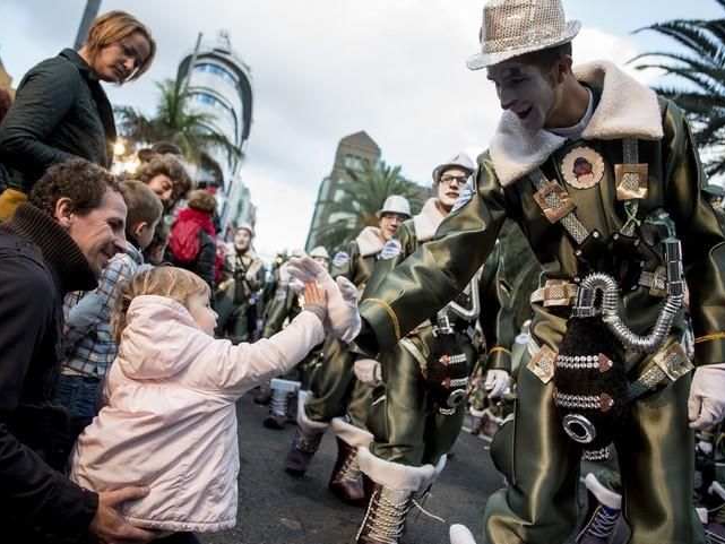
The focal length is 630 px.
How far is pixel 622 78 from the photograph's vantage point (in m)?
2.51

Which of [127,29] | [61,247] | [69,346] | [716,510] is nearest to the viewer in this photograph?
[61,247]

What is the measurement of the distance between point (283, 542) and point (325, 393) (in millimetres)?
1769

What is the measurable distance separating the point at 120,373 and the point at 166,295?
31 centimetres

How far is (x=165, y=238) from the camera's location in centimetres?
420

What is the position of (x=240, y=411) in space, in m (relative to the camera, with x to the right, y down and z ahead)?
(-1.52, 1.73, 7.82)

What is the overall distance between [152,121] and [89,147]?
2015 cm

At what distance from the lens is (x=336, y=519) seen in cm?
407

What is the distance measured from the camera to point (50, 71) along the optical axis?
3.06m

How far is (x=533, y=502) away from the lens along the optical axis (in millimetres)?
2187

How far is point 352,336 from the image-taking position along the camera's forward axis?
85.8 inches

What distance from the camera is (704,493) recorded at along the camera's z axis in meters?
7.25

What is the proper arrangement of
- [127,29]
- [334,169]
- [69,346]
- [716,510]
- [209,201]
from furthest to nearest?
[334,169], [716,510], [209,201], [127,29], [69,346]

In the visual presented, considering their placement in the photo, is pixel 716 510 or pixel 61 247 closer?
pixel 61 247

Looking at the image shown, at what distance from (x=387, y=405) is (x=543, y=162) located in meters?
1.92

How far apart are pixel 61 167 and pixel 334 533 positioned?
8.68 feet

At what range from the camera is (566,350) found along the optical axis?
2229 mm

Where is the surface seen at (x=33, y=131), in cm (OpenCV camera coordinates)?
(-154, -66, 295)

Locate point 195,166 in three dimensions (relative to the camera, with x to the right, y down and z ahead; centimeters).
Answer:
(-647, -407, 2430)

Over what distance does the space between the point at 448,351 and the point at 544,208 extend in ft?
5.00

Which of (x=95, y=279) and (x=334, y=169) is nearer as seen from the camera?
(x=95, y=279)

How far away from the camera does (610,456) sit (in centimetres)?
230

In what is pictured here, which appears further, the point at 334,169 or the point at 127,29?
the point at 334,169
